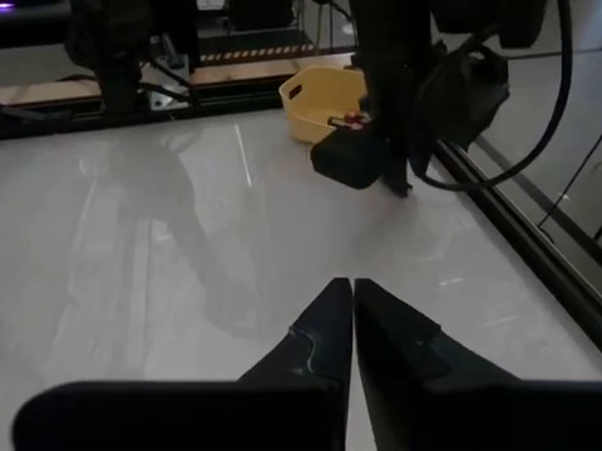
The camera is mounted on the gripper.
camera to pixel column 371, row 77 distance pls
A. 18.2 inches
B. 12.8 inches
B
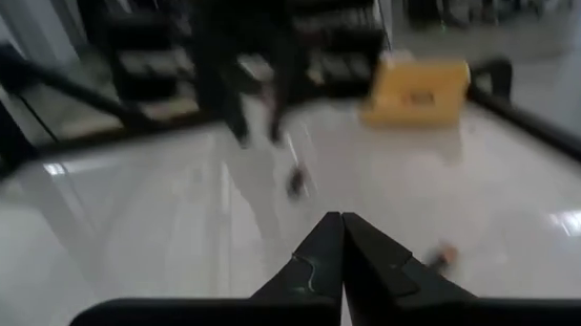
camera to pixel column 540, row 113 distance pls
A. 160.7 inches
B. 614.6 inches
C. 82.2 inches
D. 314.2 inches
C
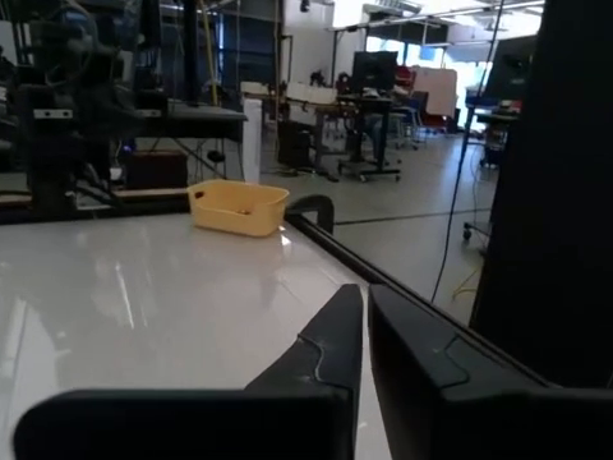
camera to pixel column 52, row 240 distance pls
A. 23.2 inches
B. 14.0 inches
A
